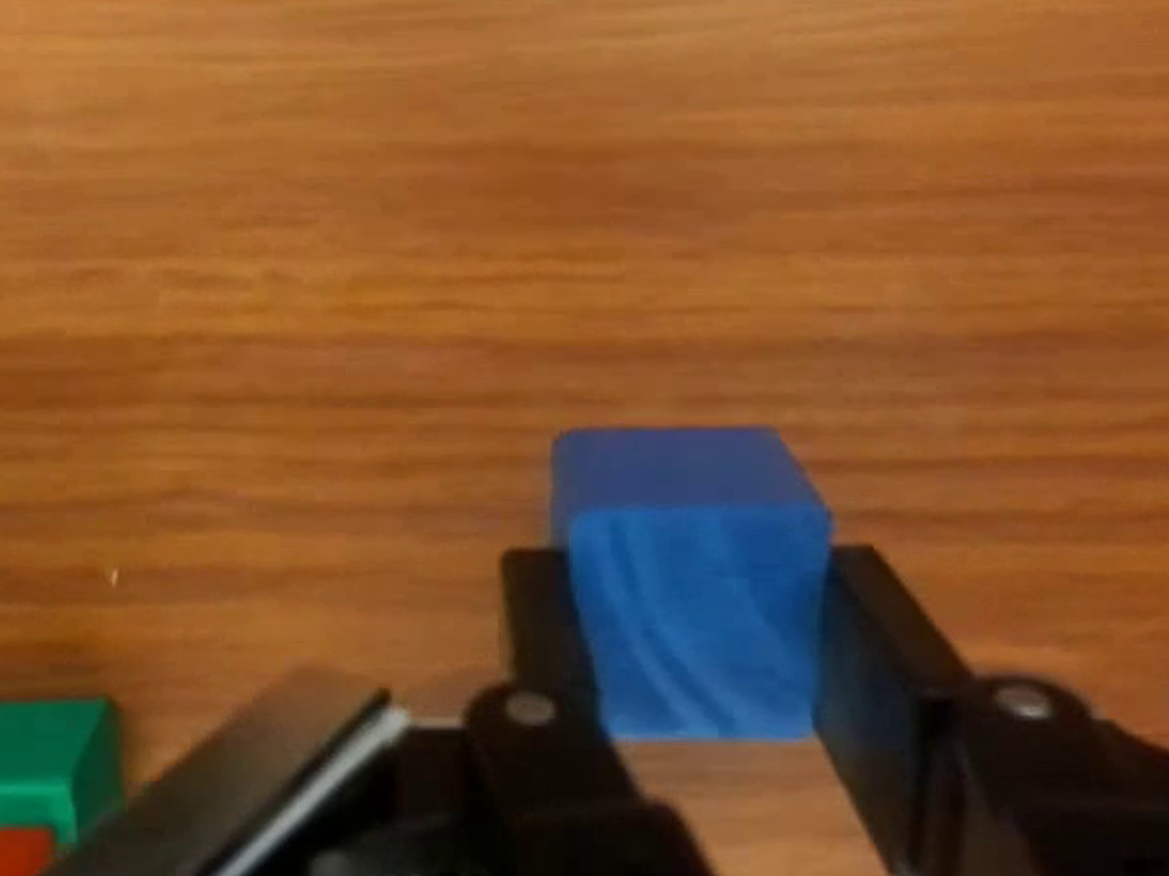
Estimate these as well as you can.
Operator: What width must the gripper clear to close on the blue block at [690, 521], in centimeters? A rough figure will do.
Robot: Close to 3cm.
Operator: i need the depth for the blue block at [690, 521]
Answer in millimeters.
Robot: 158mm or so.
